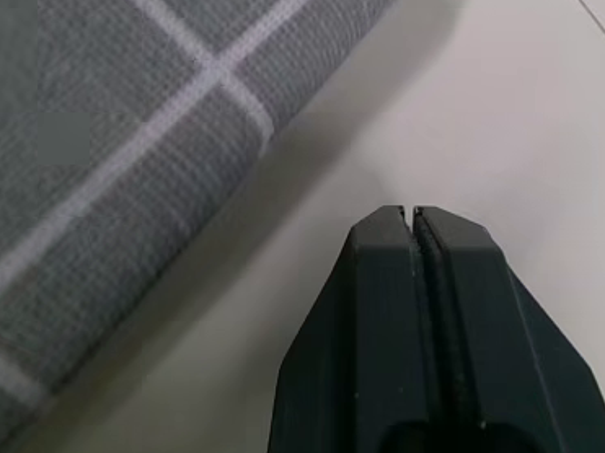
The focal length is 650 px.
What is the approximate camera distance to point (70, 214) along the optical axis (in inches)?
2.74

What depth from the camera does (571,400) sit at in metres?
0.063

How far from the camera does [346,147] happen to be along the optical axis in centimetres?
11.2

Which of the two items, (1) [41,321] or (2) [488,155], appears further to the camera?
(2) [488,155]

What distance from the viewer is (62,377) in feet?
0.235

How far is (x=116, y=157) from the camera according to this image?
2.82 inches

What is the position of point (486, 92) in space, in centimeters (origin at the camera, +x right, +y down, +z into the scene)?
(3.9, -2.9, 13.3)

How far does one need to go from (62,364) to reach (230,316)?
30 mm

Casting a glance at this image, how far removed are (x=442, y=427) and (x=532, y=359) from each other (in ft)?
0.037

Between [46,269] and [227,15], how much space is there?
0.120 ft

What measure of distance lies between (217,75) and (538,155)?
0.274 ft

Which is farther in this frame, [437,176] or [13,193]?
[437,176]

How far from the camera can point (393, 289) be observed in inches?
2.79

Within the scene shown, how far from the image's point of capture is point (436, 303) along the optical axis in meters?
0.071

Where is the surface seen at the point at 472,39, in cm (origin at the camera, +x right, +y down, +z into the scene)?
(3.7, -4.1, 13.6)

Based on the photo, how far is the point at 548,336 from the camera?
6.8 cm

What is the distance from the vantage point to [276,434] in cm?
6.2

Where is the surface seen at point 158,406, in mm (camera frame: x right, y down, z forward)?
(-19, 24, 90)

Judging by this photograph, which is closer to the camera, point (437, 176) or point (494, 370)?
point (494, 370)
